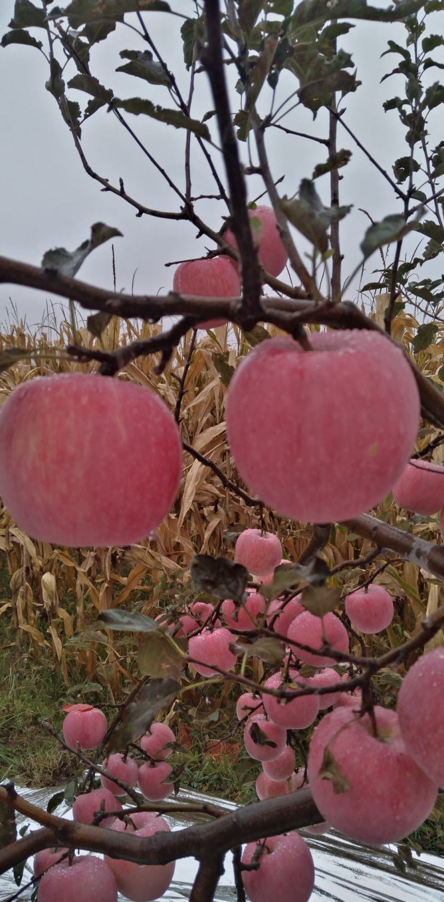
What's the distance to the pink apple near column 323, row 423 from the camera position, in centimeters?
About 38.9 cm from the camera.

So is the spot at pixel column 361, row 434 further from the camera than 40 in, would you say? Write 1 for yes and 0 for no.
0

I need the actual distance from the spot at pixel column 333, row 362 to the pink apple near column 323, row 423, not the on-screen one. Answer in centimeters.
2.9 cm or so.

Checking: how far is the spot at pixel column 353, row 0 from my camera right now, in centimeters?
I'd say 58.0 cm.

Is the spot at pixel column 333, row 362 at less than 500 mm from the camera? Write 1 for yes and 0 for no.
1

